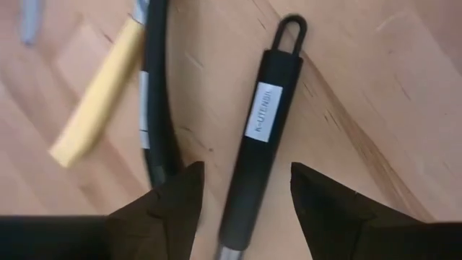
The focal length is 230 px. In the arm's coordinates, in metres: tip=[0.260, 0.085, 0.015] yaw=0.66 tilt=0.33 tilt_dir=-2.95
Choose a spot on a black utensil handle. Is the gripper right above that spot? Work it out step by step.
Black utensil handle: at (263, 137)
Going straight down, the gripper lands at: (255, 163)
Offset right in the image ≈ 0.004 m
Offset up in the image ≈ 0.015 m
Image right, in the arm's axes = (cos(yaw), sin(yaw)) = (cos(0.66), sin(0.66)) = (0.790, 0.613)
Image up, in the arm's axes = (-sin(yaw), cos(yaw)) = (-0.613, 0.790)
Move = offset right × image right + offset up × image up = 0.004 × (0.790, 0.613) + 0.015 × (-0.613, 0.790) = (-0.006, 0.014) m
Goal = tip + move = (0.260, 0.085) + (-0.006, 0.014) = (0.254, 0.099) m
Distance to move = √((-0.006)² + 0.014²) = 0.015 m
Lined up (within 0.02 m)? 0.015 < 0.02, so yes
